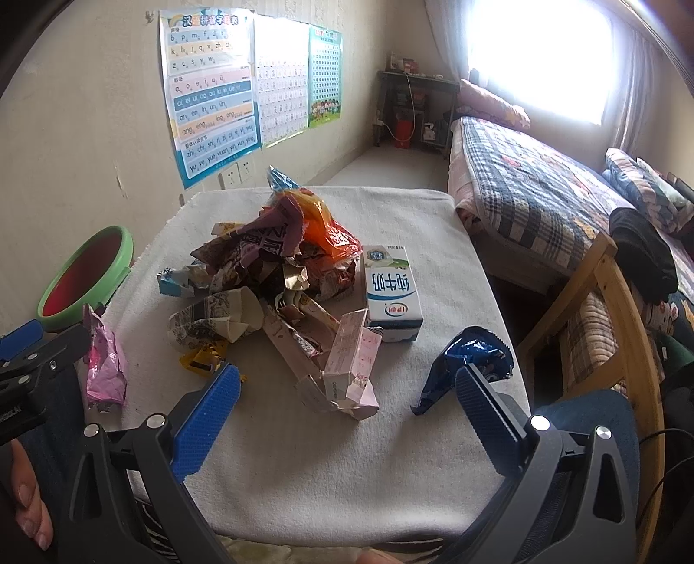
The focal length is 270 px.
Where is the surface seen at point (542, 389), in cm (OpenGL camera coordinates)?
(40.3, -20.0, -41.4)

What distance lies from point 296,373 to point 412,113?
8.089 feet

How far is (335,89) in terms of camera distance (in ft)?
3.983

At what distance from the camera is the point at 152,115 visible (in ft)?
1.401

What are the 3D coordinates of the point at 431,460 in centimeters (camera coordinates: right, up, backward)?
(6.9, -13.9, -18.1)

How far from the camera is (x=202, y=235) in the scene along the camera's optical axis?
0.383m

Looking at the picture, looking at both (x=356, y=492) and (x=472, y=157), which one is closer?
(x=356, y=492)

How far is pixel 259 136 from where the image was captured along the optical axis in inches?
34.07

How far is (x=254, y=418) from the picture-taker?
20.3 cm

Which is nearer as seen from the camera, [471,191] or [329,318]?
[329,318]

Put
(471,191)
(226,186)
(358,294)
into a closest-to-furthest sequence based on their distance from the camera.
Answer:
1. (358,294)
2. (471,191)
3. (226,186)

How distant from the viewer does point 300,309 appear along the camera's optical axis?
0.242 metres

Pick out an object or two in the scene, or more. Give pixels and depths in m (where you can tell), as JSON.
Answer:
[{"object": "pink carton", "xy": [351, 364], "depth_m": 0.167}, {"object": "pale cloth", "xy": [303, 477], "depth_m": 0.172}, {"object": "small yellow wrapper", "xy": [204, 355], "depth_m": 0.209}, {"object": "dark blue wrapper", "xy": [468, 364]}, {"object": "plaid quilt", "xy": [529, 186]}]

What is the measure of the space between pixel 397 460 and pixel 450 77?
2.669 metres

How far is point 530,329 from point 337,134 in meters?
1.521

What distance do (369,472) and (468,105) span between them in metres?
2.309

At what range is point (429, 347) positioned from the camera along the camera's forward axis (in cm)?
25.7

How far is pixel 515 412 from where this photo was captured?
7.1cm
